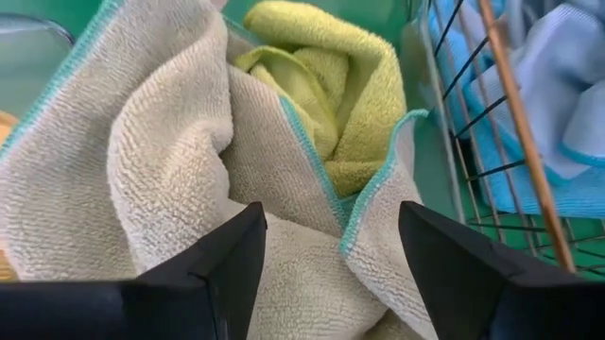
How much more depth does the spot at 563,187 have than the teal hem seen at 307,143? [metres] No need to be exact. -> 0.05
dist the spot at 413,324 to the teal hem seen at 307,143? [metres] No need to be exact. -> 0.10
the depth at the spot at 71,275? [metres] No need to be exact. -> 0.12
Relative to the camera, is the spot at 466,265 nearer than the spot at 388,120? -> yes
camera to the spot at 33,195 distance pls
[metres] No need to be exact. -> 0.12
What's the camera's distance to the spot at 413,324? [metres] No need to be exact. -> 0.13
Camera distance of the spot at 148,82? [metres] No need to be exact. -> 0.13
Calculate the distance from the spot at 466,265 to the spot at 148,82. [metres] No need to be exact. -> 0.14
